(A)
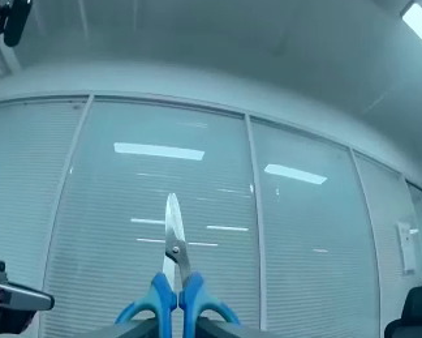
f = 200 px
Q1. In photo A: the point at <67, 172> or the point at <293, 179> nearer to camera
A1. the point at <67, 172>

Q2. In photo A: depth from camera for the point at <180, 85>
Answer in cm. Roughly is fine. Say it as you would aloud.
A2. one hundred fifty centimetres

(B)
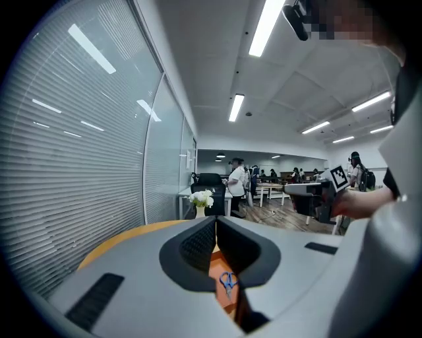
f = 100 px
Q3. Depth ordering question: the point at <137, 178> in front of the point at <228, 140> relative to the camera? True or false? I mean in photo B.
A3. true

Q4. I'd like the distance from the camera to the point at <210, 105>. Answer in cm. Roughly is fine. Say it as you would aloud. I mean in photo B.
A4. three hundred twenty-four centimetres

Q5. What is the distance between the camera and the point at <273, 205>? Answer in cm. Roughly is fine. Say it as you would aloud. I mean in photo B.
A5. three hundred nineteen centimetres

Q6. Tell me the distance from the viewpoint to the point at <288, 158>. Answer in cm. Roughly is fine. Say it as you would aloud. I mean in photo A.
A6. one hundred forty-one centimetres

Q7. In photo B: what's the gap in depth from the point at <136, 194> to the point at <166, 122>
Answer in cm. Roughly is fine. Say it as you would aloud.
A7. fifty centimetres

